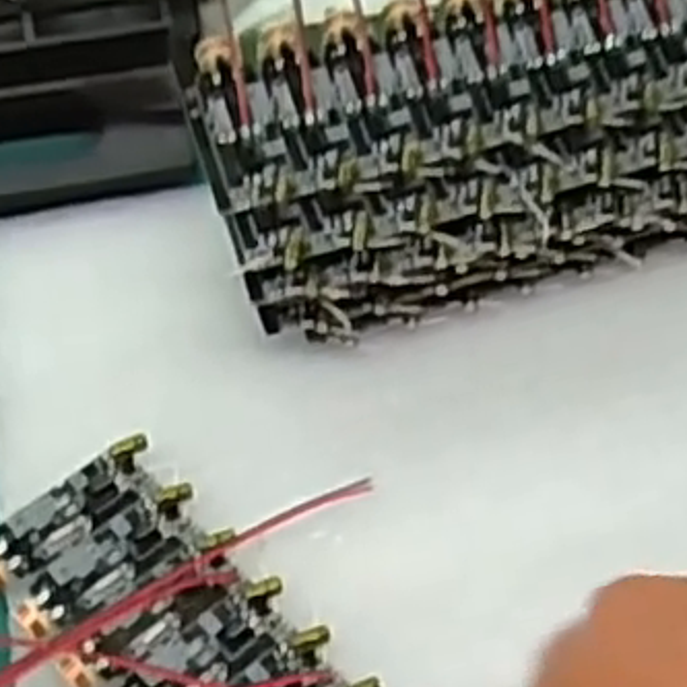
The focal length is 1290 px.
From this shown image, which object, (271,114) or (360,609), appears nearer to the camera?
(360,609)

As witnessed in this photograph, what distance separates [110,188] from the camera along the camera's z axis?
0.357m

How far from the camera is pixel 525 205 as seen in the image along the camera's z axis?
31.1 centimetres

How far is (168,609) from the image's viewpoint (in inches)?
11.15

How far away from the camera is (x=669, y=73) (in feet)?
1.061

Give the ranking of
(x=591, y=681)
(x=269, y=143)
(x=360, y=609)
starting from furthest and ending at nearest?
(x=269, y=143) → (x=360, y=609) → (x=591, y=681)

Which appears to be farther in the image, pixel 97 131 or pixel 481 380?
pixel 97 131

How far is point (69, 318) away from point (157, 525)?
0.066 metres

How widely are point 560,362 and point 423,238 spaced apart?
47mm

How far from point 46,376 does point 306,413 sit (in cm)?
6.5

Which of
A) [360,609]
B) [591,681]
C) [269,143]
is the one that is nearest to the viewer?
[591,681]

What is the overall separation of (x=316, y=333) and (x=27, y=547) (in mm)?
84

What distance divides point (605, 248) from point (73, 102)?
0.150 m

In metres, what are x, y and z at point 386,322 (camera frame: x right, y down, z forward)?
(0.011, -0.005, 0.325)

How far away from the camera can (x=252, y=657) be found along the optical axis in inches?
10.94

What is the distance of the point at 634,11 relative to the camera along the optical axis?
0.330m

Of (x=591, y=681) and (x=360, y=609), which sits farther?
(x=360, y=609)

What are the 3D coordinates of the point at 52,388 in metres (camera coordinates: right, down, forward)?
(-0.070, 0.011, 0.322)

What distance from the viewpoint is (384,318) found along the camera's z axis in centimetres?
32.0

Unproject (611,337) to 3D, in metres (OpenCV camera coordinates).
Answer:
(0.068, -0.002, 0.323)

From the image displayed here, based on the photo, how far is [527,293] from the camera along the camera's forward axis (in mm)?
330

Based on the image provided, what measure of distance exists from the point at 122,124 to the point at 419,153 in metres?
0.093

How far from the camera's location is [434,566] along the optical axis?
0.288 metres
